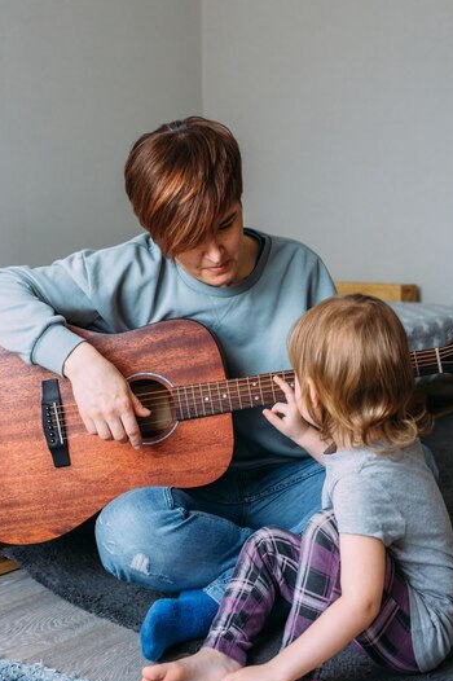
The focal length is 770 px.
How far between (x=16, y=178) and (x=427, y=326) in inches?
74.8

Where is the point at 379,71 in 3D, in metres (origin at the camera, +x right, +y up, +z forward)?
(0.68, 1.19, 3.42)

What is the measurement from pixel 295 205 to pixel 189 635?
116 inches

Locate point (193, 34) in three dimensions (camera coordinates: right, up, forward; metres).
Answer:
(-0.18, 1.64, 4.13)

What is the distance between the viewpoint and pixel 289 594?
1095mm

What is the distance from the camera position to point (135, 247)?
1.41 metres

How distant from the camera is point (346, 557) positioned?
3.09 feet

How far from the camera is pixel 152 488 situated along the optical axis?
1.23 metres

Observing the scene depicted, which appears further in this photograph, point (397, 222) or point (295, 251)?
point (397, 222)

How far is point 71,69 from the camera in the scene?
3.53 meters

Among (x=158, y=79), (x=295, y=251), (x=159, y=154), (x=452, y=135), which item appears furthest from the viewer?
(x=158, y=79)

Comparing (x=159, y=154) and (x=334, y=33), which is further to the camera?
(x=334, y=33)

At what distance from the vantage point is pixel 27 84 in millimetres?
3353

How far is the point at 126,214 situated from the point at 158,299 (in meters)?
2.58

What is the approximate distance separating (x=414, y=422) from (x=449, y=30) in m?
2.65

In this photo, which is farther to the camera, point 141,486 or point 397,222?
point 397,222

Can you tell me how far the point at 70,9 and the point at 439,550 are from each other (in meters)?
3.20

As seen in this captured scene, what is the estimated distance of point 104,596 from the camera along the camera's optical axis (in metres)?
1.33

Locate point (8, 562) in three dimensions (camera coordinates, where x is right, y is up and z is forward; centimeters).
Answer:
(-41, -42, 146)

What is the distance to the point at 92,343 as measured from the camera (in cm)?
134

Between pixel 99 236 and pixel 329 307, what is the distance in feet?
9.48

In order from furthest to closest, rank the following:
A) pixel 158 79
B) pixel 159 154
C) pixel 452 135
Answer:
pixel 158 79, pixel 452 135, pixel 159 154

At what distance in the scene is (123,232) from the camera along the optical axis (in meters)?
3.88
